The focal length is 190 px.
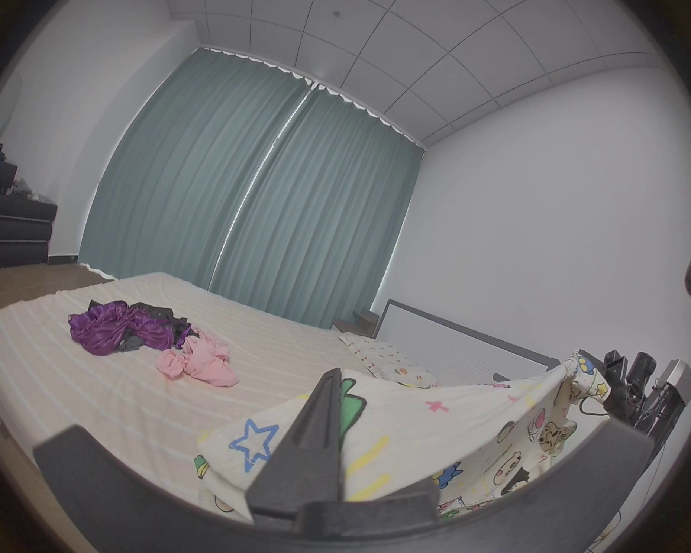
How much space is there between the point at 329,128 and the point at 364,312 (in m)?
2.063

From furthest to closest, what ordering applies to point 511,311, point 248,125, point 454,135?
point 454,135 > point 248,125 > point 511,311

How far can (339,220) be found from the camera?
1.916 metres

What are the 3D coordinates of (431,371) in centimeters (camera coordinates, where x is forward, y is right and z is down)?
(114.7, 57.3, 63.0)

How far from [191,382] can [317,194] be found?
5.846ft

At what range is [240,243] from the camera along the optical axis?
159.9 centimetres

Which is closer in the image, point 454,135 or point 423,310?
point 423,310

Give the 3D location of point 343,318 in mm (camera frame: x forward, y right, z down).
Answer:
(2075, -20, 456)

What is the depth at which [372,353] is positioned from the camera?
121.2cm

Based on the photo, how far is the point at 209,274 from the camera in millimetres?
1513

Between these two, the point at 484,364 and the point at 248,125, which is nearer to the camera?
the point at 484,364

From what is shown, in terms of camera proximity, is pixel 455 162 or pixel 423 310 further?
pixel 455 162

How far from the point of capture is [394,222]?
2.143m

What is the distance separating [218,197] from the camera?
1470 millimetres

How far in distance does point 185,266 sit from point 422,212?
2.388m

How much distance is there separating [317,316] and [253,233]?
1029 millimetres

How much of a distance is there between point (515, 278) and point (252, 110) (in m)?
2.619

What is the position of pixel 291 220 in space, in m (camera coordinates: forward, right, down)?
(1.743, -0.513, -0.530)

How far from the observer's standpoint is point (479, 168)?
1322 mm

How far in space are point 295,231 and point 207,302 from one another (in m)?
1.006

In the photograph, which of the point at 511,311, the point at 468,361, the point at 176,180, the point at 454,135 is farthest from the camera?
the point at 454,135

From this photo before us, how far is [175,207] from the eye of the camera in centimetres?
133.0

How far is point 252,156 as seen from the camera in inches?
60.23
